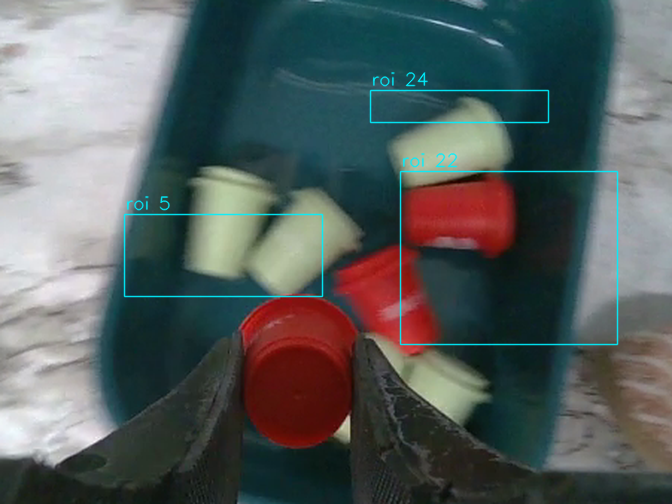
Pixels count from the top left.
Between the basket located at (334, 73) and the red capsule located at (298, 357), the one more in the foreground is the red capsule.
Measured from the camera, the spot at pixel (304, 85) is 29 cm away.
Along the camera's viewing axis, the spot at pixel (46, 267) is 27 cm out.
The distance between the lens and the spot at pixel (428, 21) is 29 cm.
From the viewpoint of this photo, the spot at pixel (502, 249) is 26 cm away.
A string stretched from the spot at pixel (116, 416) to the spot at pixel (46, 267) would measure 11 cm.
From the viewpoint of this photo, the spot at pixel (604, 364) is 25 cm away.
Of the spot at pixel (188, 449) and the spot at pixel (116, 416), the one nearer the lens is the spot at pixel (188, 449).
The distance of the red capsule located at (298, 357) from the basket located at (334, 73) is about 20 cm.
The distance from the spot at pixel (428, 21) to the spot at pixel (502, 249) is 12 cm.
